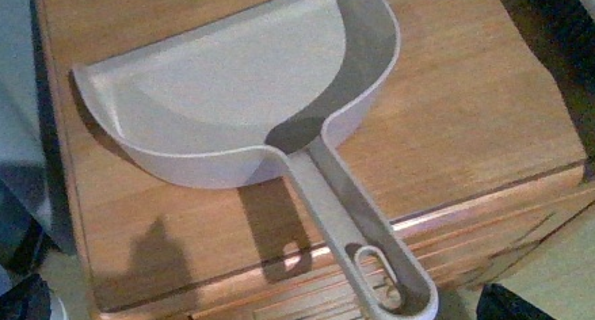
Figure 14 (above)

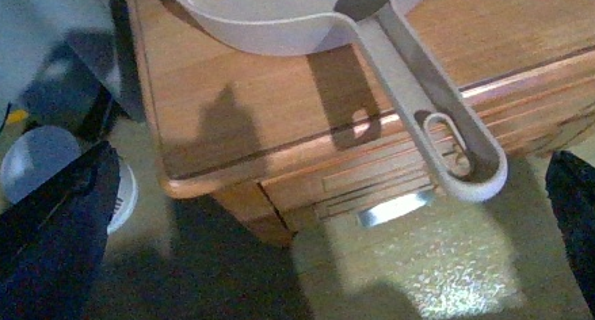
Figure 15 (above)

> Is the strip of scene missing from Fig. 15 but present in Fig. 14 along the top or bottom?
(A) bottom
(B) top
B
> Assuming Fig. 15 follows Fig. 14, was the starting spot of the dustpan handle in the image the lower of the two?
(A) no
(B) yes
B
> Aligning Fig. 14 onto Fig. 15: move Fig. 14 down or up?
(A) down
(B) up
B
